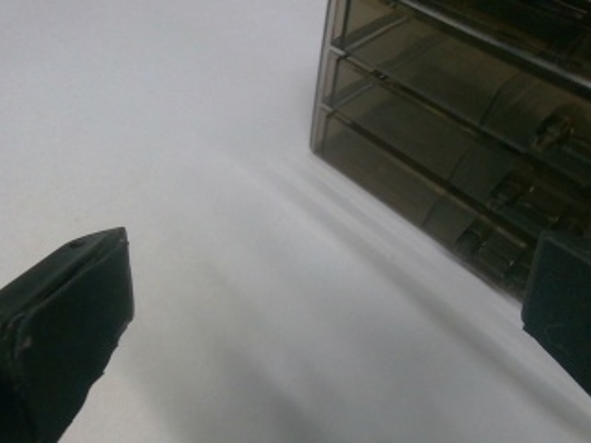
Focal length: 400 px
From where this photo was taken, how far away is point x=229, y=150?
[A] 243 mm [B] 113 mm
Answer:
A
What's the distance from my viewpoint to point x=268, y=231?
[A] 20 mm [B] 210 mm [C] 96 mm [D] 44 mm
Answer:
B
For the log: distance between point x=338, y=72 and point x=455, y=28?
[A] 34 mm [B] 62 mm [C] 114 mm
Answer:
B
In this picture, how far from the camera is point x=455, y=28?
[A] 147 mm [B] 92 mm
Answer:
A
Which of these is closer to the viewer: point x=545, y=65 or point x=36, y=283?
[A] point x=36, y=283 [B] point x=545, y=65
Answer:
A
How much distance separates the camera from point x=338, y=72?
[A] 650 mm [B] 196 mm [C] 1183 mm [D] 357 mm
Answer:
B
